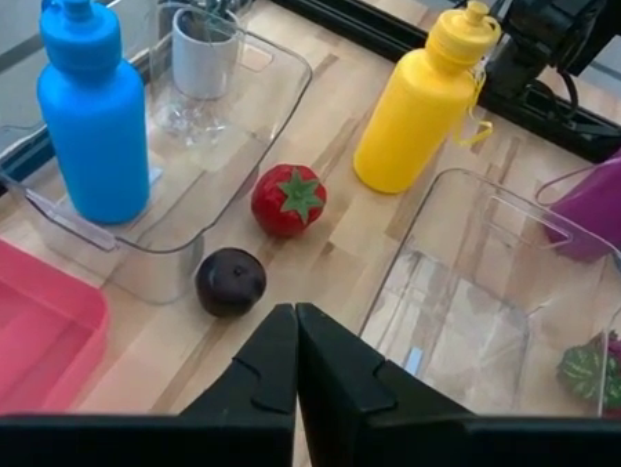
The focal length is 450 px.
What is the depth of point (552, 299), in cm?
44.8
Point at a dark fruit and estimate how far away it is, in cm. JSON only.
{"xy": [231, 274], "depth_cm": 34.9}
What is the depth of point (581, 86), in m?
0.650
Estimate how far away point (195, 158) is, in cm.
47.0
